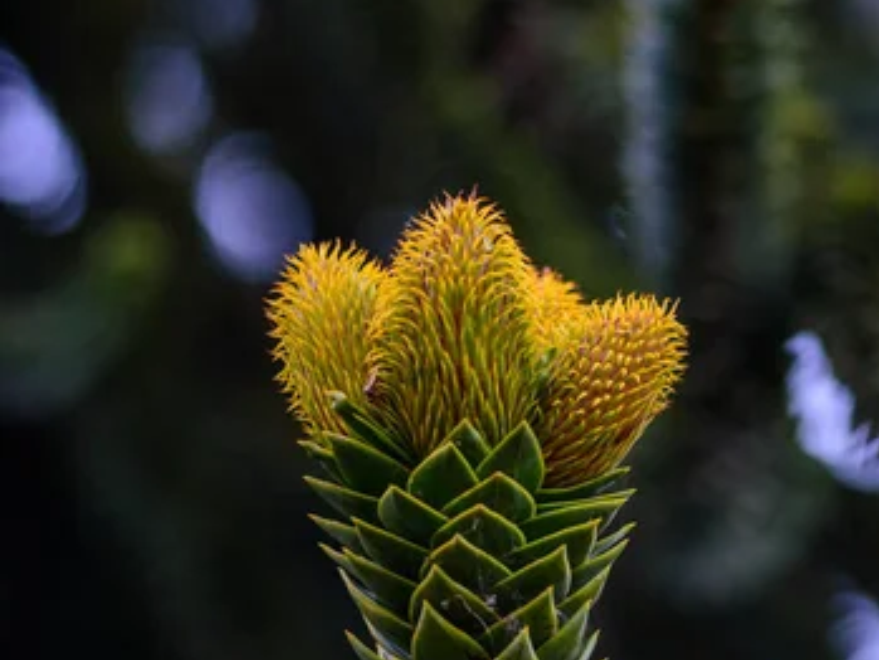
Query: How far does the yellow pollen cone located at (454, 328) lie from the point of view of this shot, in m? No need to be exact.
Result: ~0.92m
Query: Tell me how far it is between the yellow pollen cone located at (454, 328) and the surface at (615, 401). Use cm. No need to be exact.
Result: ~6cm
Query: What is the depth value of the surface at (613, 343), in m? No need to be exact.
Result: ~0.94m
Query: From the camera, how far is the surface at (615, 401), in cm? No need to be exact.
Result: ~94cm
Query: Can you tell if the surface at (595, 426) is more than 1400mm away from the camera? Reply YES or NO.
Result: NO
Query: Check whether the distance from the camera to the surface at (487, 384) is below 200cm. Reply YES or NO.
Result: YES
